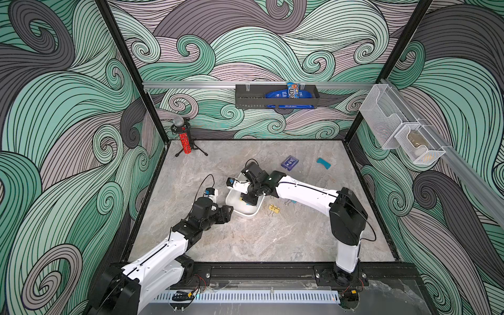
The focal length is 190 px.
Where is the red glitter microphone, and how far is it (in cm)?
(186, 145), 104.6 cm
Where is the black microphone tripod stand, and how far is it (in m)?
(185, 129), 0.955 m
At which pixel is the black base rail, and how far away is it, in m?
(319, 276), 0.740 m
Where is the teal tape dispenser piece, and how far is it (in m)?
(327, 165), 1.100 m
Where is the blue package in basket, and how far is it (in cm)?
(293, 91), 91.8 cm
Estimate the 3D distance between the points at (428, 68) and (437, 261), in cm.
71.4
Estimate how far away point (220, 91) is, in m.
1.023
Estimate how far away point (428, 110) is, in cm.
71.8
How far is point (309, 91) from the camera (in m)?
0.974
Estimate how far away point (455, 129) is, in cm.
62.2
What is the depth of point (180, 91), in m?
1.025
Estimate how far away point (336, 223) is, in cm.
48.3
